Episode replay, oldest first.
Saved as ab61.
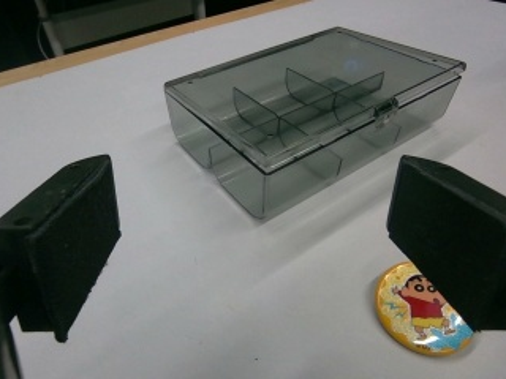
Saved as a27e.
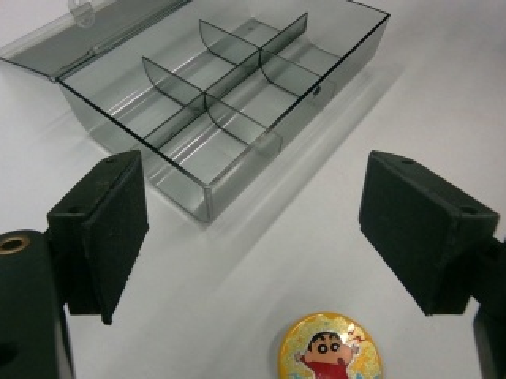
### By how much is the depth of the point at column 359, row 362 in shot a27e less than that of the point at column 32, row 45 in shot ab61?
132 centimeters

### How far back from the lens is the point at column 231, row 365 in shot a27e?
Roughly 16 centimeters

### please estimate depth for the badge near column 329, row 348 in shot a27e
Roughly 15 centimeters

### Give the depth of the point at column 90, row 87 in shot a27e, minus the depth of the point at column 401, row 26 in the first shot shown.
-26 centimeters

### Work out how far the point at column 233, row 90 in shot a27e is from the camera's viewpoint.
Roughly 25 centimeters

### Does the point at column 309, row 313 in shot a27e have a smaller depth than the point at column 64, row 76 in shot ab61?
Yes

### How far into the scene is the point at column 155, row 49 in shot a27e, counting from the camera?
Roughly 24 centimeters

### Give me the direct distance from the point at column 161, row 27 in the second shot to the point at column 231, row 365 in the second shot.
Roughly 22 centimeters

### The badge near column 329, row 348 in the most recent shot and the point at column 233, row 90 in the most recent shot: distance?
Roughly 18 centimeters

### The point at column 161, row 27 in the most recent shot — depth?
Roughly 24 centimeters

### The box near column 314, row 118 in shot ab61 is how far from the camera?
Roughly 28 centimeters

